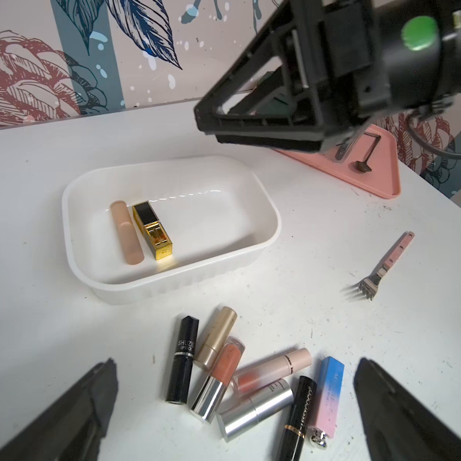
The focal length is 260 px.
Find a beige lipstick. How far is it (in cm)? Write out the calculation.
Position in the image: (126, 231)
Opposite edges: (115, 201), (136, 264)
Size in the image = √((136 − 115)² + (264 − 201)²) = 66 px
True size ≈ 9.1 cm
Depth = focal length × true size ÷ size in the image = 260 × 9.1 ÷ 66 = 35.8 cm
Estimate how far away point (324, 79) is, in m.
0.124
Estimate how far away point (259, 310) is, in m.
0.329
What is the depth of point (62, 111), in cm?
48.9
